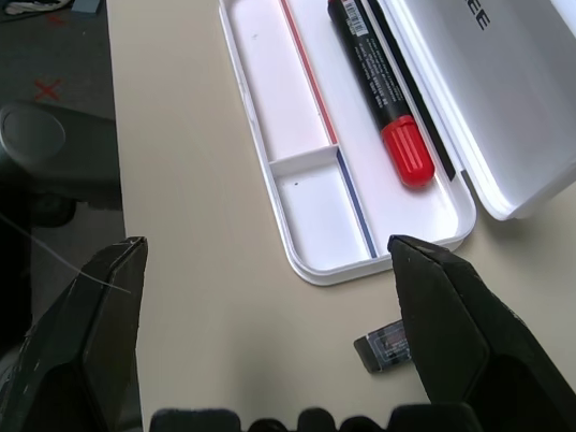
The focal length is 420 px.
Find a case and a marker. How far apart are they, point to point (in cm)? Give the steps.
Case: pixel (493, 87), depth ≈ 16.3 cm
Marker: pixel (400, 135), depth ≈ 20.7 cm
Gap in the image plane ≈ 2.2 cm
Depth gap = 20.7 − 16.3 = 4.4 cm
Distance = √(gap in the image plane² + depth gap²) = √(2.2² + 4.4²) = 4.9 cm
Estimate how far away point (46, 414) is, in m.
0.071
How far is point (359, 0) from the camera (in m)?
0.237
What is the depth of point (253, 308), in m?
0.205
